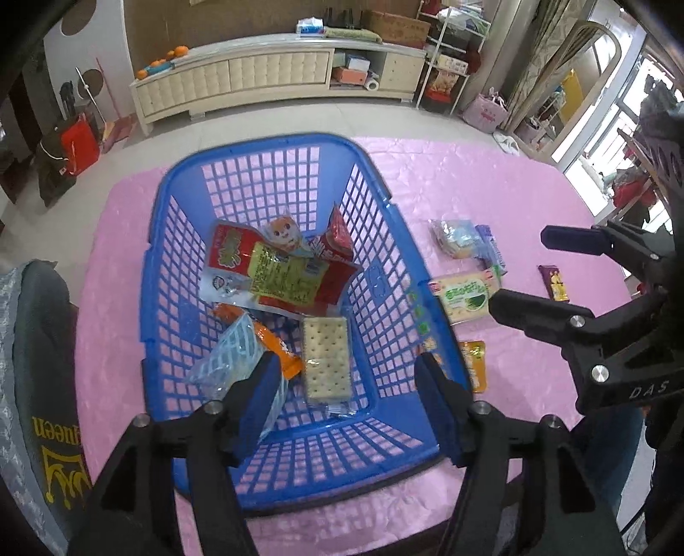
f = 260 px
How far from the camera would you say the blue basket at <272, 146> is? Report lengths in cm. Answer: 21
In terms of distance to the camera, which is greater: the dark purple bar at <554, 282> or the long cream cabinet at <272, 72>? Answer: long cream cabinet
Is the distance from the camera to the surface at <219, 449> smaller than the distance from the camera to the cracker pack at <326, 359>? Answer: Yep
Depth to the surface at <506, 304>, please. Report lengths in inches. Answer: 5
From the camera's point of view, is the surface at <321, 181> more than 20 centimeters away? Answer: Yep
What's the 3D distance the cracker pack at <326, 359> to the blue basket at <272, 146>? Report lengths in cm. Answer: 20
